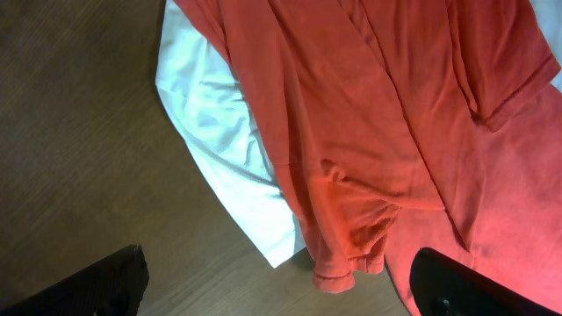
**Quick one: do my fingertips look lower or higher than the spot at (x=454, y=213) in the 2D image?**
Lower.

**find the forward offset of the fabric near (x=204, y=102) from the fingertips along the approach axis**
187 millimetres.

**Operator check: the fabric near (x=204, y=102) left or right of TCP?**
Left.

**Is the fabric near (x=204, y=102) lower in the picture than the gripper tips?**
No.

